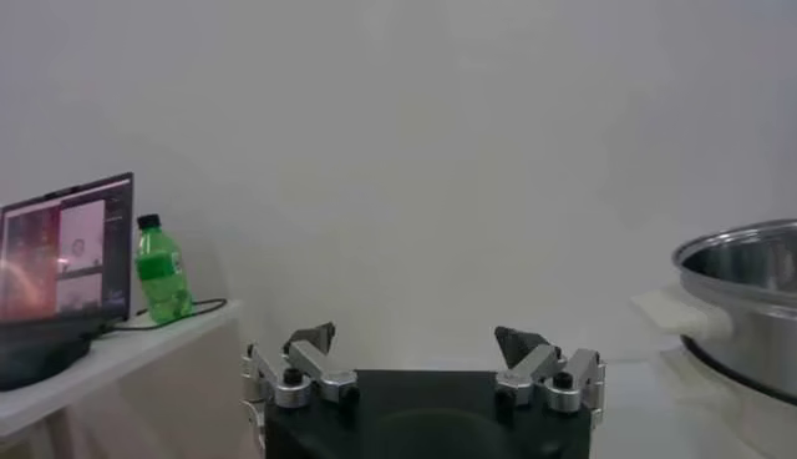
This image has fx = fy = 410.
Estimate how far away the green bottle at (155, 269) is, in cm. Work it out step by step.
Real size: about 6.4 cm
Edges: (137, 274), (180, 263)
Size in pixels = sqrt((180 - 137)^2 + (274 - 263)^2) = 44 px
Distance = focal length * real size / size in pixels = 410 * 6.4 / 44 = 59.6 cm
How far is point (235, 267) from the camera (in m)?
0.838
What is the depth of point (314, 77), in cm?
71.9
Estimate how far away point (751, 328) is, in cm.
27.5
